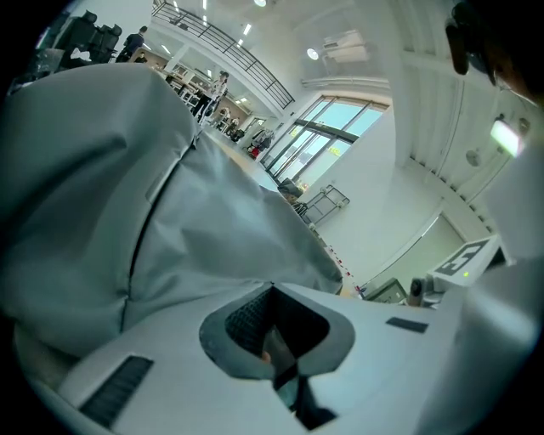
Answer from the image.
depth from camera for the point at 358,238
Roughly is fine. Approximately 2.1 meters.
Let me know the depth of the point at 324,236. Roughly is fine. That's 2.6 meters.
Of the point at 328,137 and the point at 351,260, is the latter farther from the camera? No
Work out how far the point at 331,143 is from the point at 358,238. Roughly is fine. approx 3.0 meters
